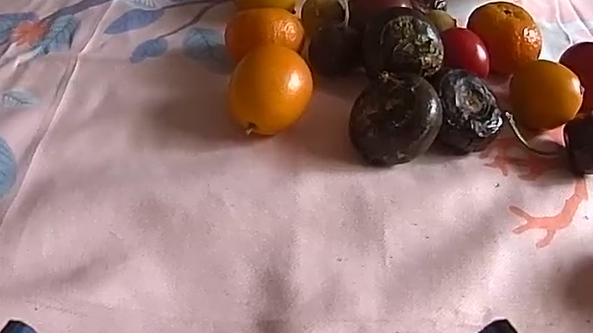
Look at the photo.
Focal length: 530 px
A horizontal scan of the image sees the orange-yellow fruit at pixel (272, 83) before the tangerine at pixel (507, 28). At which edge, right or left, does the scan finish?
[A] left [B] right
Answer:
B
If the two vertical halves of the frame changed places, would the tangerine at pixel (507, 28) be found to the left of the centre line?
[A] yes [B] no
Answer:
A
